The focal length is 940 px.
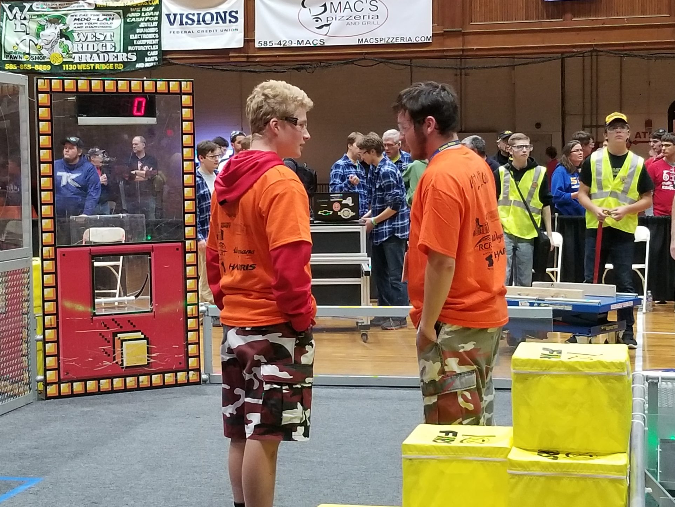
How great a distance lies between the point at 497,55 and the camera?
11.9 meters

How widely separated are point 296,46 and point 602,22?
3.83 meters

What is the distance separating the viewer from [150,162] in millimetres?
6159

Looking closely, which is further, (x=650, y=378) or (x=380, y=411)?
(x=380, y=411)

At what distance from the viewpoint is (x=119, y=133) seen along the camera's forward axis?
6093mm

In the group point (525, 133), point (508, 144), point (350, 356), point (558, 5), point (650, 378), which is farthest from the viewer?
point (525, 133)

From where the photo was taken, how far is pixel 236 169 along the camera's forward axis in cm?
304

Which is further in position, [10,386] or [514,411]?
[10,386]

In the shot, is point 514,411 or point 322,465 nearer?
point 514,411

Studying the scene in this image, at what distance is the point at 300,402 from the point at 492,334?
67 cm

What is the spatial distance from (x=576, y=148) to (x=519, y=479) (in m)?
7.45

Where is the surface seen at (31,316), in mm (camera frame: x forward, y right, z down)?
(5960, -1922, 395)

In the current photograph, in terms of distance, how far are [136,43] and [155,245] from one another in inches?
273

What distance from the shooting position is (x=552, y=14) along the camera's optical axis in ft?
38.4

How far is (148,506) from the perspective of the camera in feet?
12.5

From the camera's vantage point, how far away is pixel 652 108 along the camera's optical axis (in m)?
15.7

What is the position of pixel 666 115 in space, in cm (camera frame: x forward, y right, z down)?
(1573, 554, -233)

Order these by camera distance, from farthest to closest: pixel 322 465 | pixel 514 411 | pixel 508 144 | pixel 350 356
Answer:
pixel 508 144, pixel 350 356, pixel 322 465, pixel 514 411

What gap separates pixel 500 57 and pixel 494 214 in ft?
35.3

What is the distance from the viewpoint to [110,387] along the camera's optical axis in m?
6.11

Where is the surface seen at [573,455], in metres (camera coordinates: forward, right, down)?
(2.48, 0.62, 0.54)

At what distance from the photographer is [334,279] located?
827 centimetres

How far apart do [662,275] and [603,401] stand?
26.2 feet
